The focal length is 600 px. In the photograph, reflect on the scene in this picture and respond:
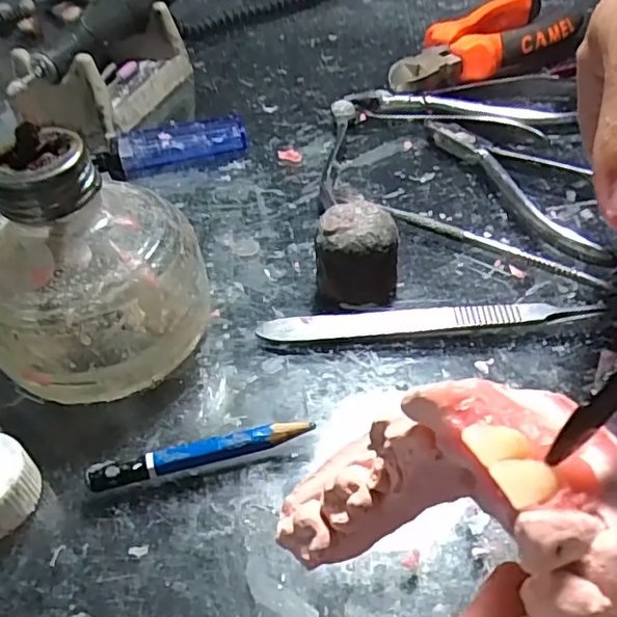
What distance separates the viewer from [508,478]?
0.231 ft

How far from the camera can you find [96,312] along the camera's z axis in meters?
0.18

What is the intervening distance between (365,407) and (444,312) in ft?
0.16

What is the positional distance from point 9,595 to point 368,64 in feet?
1.13

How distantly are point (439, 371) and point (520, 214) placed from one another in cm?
9.6

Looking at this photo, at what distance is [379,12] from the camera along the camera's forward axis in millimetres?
451

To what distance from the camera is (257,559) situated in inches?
6.33

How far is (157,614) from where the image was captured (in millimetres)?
154

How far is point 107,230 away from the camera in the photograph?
7.27 inches

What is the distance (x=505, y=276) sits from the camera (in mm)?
233

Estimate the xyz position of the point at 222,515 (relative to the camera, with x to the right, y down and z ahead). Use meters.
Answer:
(-0.024, 0.059, 0.170)

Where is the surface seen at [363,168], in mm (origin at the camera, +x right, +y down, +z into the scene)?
(27, -69, 297)

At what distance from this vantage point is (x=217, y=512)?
0.560 feet

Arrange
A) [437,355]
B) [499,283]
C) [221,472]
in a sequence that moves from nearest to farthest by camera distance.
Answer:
[221,472], [437,355], [499,283]

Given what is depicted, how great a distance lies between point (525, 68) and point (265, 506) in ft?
1.00

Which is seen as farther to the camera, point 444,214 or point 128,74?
point 128,74

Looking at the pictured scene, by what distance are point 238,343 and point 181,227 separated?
0.150ft

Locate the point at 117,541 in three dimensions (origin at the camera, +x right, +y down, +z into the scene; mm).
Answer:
(-53, 65, 169)

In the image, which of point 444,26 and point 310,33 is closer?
point 444,26

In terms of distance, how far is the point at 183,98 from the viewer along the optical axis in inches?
14.86

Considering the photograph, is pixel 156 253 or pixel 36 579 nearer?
pixel 36 579

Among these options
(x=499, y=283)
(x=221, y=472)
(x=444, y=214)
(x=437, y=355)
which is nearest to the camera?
(x=221, y=472)
